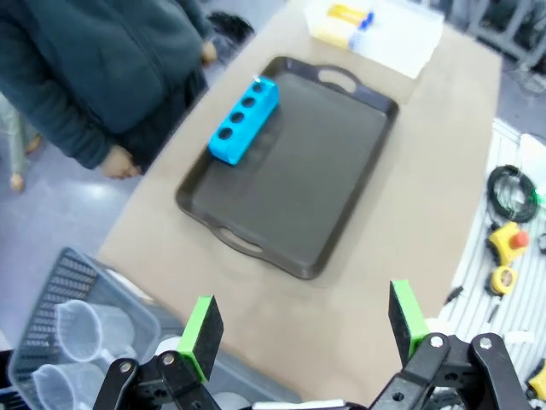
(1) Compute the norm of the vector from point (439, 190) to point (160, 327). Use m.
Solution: Straight line: 0.521m.
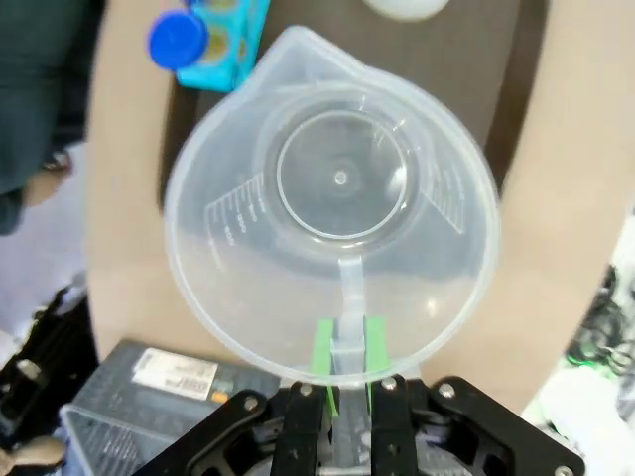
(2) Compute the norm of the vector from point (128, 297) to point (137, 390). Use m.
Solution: Straight line: 0.102m.
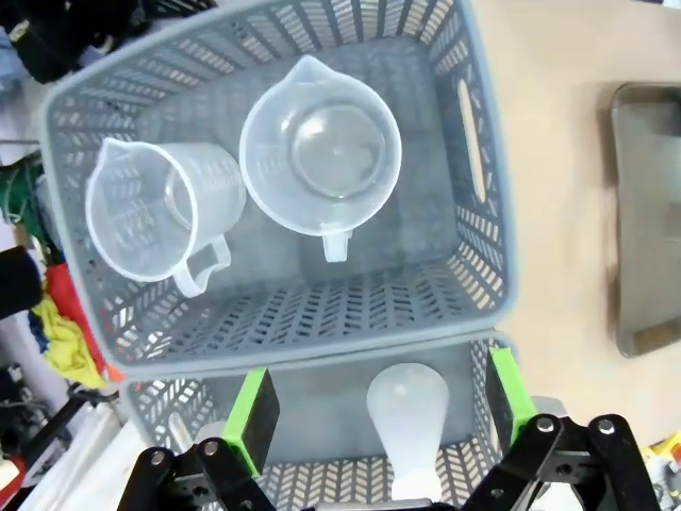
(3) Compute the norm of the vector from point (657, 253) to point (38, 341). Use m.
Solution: Straight line: 1.880m.
